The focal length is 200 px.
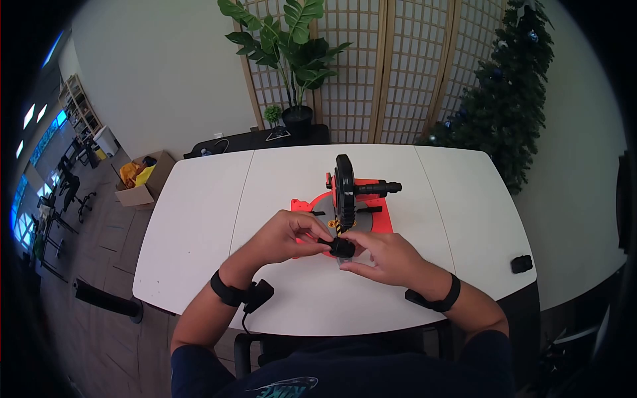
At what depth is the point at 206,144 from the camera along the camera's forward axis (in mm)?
1248

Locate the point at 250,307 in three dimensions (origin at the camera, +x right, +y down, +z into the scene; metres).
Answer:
(-0.129, 0.187, 0.310)

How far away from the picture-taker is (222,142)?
123.3 cm

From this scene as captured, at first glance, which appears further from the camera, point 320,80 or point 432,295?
point 320,80

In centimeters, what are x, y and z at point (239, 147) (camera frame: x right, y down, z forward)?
(-54.5, -35.7, 122.0)

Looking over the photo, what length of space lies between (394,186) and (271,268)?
0.32m

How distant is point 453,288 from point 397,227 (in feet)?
0.82

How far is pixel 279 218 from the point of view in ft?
0.96

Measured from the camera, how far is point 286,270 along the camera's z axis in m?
0.45

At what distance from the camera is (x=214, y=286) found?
268 millimetres

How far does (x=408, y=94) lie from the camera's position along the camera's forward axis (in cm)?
108.0

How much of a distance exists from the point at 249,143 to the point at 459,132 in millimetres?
1292

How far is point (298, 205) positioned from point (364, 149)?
34.7 cm

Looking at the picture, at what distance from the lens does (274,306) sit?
39.9 cm

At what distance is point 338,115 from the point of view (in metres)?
1.25

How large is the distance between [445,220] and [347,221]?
36.0 centimetres

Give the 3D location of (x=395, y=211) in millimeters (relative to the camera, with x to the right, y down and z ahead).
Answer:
(196, 23, 525)

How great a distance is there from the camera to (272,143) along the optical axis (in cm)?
124.0

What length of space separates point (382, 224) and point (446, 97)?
1202 mm
